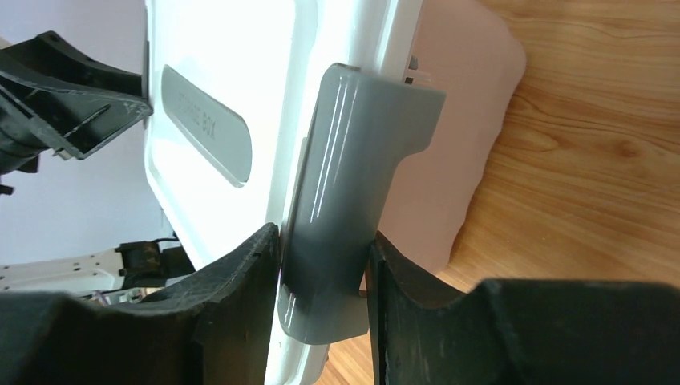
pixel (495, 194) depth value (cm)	23
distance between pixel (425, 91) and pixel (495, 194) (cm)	14
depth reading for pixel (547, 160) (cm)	20
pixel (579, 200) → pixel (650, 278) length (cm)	5
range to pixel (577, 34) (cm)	18
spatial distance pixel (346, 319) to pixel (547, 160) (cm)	15
